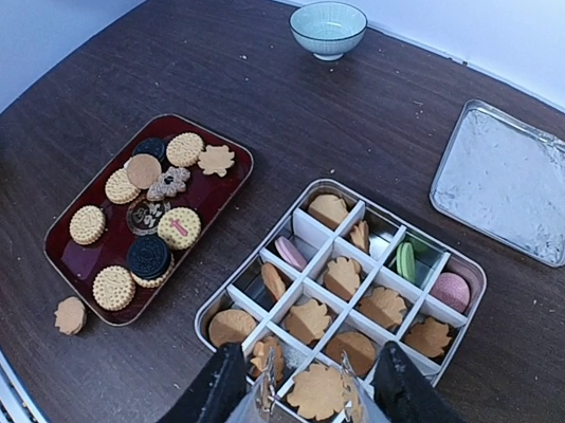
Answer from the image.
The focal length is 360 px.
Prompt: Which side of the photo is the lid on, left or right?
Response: right

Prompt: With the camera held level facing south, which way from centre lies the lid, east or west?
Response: west

